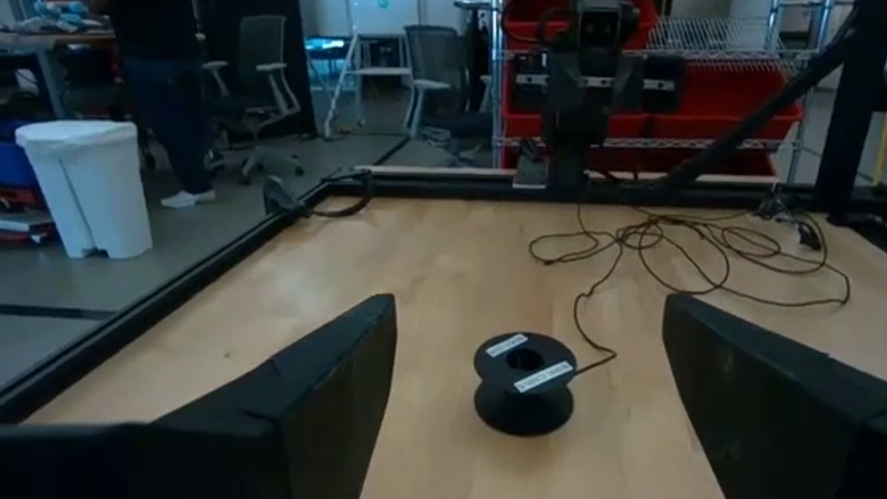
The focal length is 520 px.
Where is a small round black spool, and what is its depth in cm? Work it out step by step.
Pixel: (528, 413)
Edge pixels: (525, 332), (525, 436)
Span in the image = 436 - 332 = 104 px
Real span ≈ 7.1 cm
Distance from the camera = focal length * real span / span in the image = 520 * 7.1 / 104 = 35.5 cm
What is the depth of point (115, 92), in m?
3.153
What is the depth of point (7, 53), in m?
2.743
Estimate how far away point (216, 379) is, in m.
0.379
